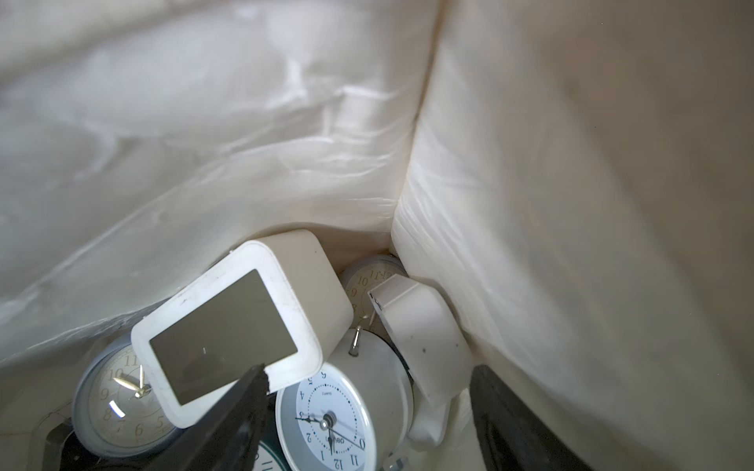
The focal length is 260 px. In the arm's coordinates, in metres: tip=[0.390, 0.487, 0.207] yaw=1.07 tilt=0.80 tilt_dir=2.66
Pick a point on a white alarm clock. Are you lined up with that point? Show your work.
White alarm clock: pixel (344, 416)
Where the gripper would land if lowered straight down: (372, 360)
Gap right in the image: about -0.017 m
Gap up in the image: about -0.027 m
Image right, in the arm's axes = (cos(yaw), sin(yaw)) = (cos(1.07), sin(1.07)) = (0.480, 0.877)
Image up, in the arm's axes = (-sin(yaw), cos(yaw)) = (-0.877, 0.480)
Move = gap right * image right + gap up * image up = -0.017 * (0.480, 0.877) + (-0.027) * (-0.877, 0.480) = (0.016, -0.028) m
Goal = tip + move = (0.390, 0.487) + (0.016, -0.028) = (0.406, 0.459) m
Distance to move = sqrt(0.016^2 + (-0.028)^2) = 0.032 m
Lined up (within 0.02 m)? 0.032 >= 0.02, so no
